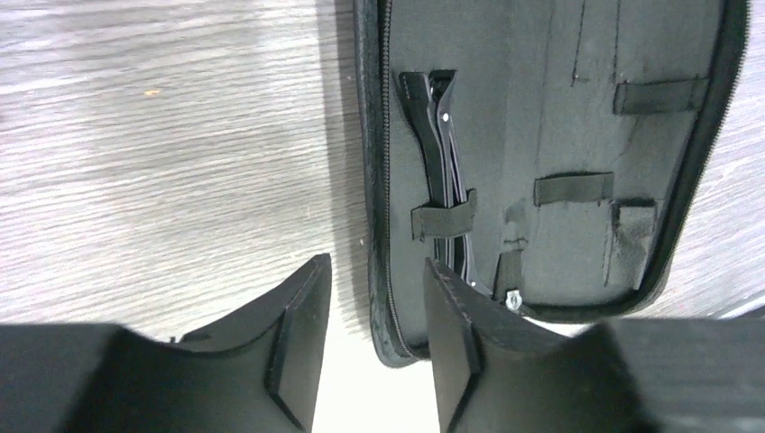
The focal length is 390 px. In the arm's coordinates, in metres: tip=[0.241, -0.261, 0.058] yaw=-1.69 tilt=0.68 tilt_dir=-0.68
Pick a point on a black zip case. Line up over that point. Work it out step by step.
Black zip case: pixel (543, 104)
Going straight down, the gripper lands at: (337, 227)
Error right in the image ≈ 0.112 m
Error up in the image ≈ 0.058 m
Image right, in the arm's axes = (cos(yaw), sin(yaw)) = (cos(-1.69), sin(-1.69)) = (-0.119, -0.993)
Image up, in the arm's axes = (-sin(yaw), cos(yaw)) = (0.993, -0.119)
Move = error right × image right + error up × image up = 0.112 × (-0.119, -0.993) + 0.058 × (0.993, -0.119) = (0.044, -0.118) m
New position = tip + move = (0.241, -0.261) + (0.044, -0.118) = (0.285, -0.379) m
Distance to move = √(0.044² + (-0.118)²) = 0.126 m
Lined up already (within 0.02 m)? 0.126 ≥ 0.02, so no
